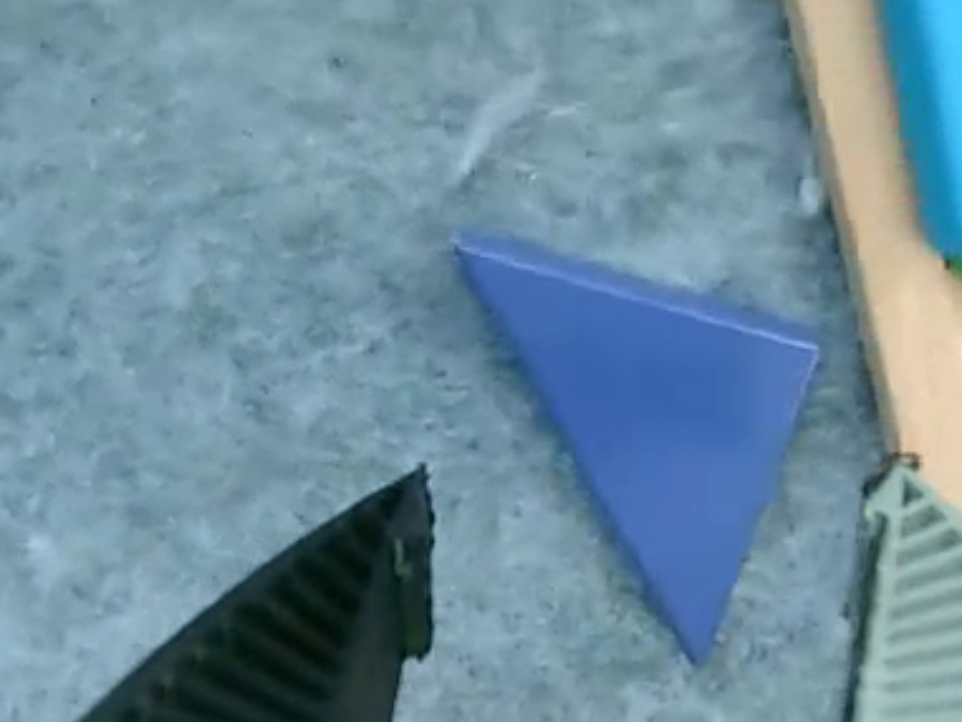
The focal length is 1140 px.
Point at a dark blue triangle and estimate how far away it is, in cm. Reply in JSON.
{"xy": [660, 397], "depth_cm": 14.7}
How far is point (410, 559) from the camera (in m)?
0.117
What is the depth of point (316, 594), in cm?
10.6
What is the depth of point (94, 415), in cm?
15.6
